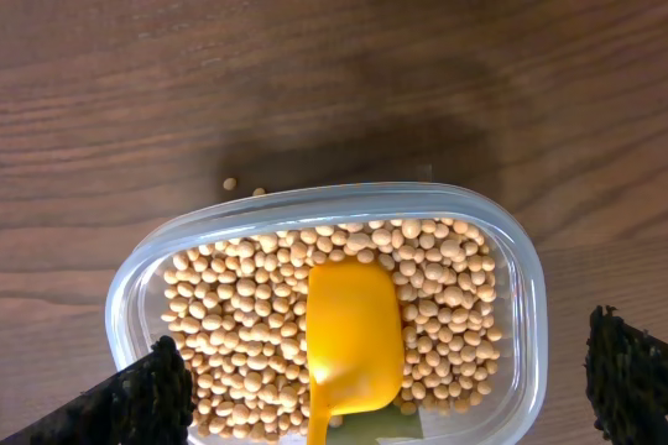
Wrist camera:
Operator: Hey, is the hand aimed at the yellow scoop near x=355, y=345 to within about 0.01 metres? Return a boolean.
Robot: False
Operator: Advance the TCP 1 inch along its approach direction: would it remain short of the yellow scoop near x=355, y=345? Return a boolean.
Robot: True
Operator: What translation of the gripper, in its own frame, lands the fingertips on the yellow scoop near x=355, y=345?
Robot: Left by 0.006 metres, down by 0.035 metres and forward by 0.046 metres
